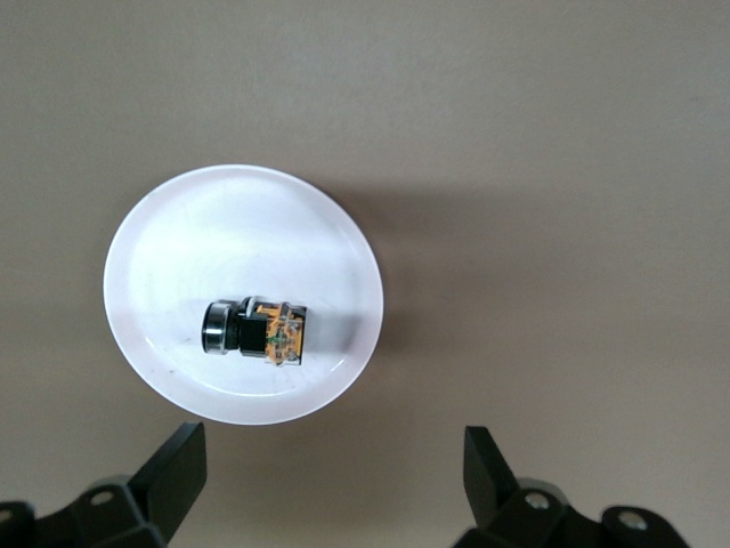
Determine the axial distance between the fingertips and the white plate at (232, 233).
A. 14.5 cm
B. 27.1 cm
A.
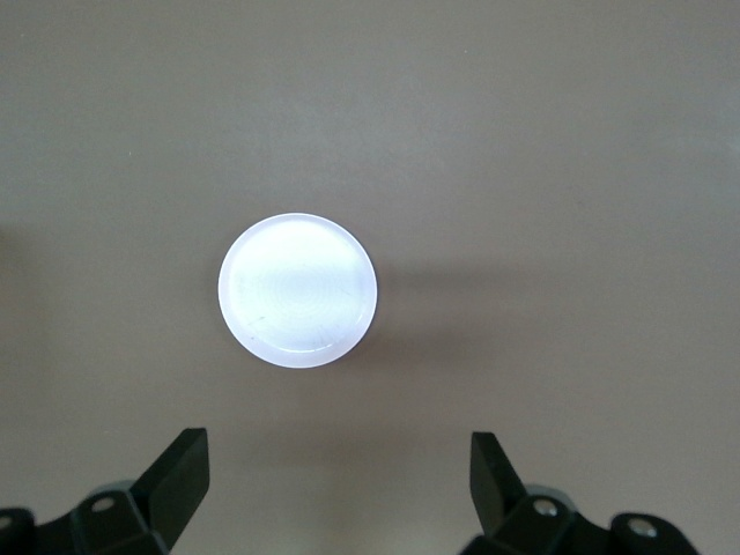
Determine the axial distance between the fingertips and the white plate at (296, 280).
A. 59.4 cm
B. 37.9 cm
B.
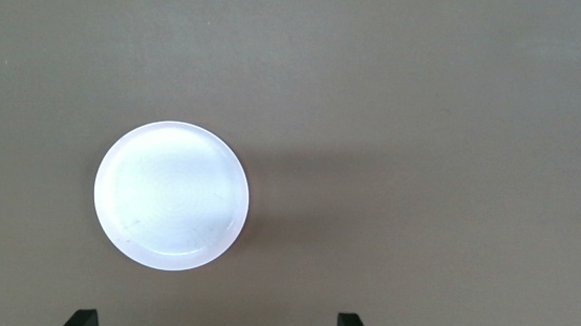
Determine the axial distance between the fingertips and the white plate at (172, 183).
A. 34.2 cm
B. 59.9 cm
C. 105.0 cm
A.
